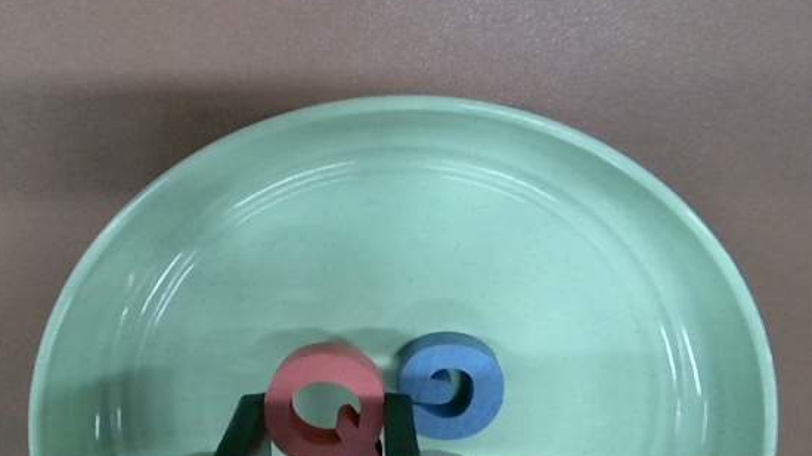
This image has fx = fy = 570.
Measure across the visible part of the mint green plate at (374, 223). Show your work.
Real span ≈ 17.2 cm
Edge pixels: (71, 277), (769, 355)
Span in pixels = √((769 - 71)² + (355 - 277)²) = 702 px
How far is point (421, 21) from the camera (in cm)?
14.8
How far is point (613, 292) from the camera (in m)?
0.161
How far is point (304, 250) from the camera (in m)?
0.160
